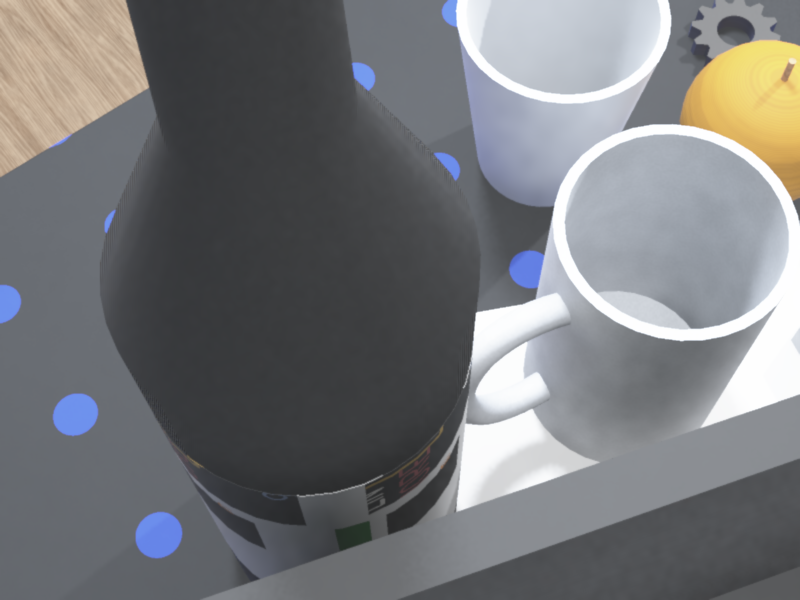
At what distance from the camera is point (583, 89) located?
18.19 inches

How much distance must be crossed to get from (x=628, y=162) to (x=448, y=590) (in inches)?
6.53

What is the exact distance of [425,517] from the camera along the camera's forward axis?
0.315 m

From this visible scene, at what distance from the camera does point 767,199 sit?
0.343 meters

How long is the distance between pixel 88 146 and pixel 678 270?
0.232 metres

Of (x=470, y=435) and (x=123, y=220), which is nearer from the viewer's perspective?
(x=123, y=220)

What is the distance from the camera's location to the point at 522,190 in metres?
0.450

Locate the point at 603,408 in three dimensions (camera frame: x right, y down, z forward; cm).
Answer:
(6.3, 3.3, 37.3)

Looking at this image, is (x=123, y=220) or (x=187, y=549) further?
(x=187, y=549)

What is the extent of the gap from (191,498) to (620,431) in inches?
5.77

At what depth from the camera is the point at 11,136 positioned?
138.5 centimetres

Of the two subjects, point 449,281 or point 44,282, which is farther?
point 44,282

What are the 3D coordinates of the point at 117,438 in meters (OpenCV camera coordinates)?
(-0.099, 0.048, 0.423)

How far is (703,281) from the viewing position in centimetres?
40.4

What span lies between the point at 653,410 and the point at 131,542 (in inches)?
7.03

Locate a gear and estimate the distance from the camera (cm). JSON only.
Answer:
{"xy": [728, 18], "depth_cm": 49.0}

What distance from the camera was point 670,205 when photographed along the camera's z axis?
38.0 centimetres

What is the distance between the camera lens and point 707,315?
41.4 centimetres

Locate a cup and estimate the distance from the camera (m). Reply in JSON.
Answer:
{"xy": [553, 62], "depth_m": 0.458}
